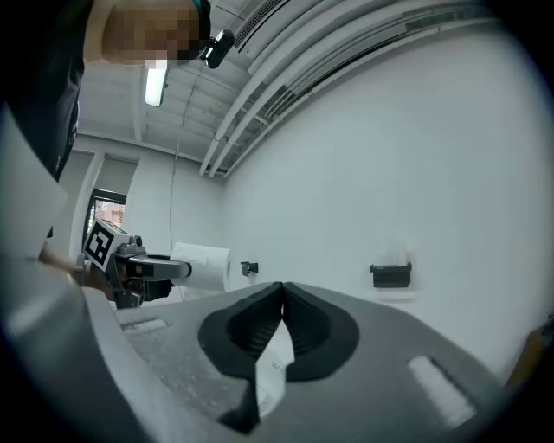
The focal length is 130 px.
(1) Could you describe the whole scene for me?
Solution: This is a fisheye view of a pale room with white walls, exposed pipes along the ceiling and a window at the left. Dark gripper fingers sit in the lower middle, and another mechanical device with a black-and-white square marker is beside a white roll. Dark fixtures are on the wall, and part of a person shows at the upper left.
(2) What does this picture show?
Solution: It shows a wide-angle gripper-camera view of a white-walled room with a second device near a white roll and dark fixtures on the wall.
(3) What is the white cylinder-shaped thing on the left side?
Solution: It looks like a roll of white paper, such as toilet paper or paper towel.
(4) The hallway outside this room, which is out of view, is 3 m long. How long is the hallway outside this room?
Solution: The hallway outside is 3 m long.
(5) What distance is there between the spot at pixel <392, 151> and the new toilet paper roll at <203, 264>?
Solution: It comes to 91.2 cm.
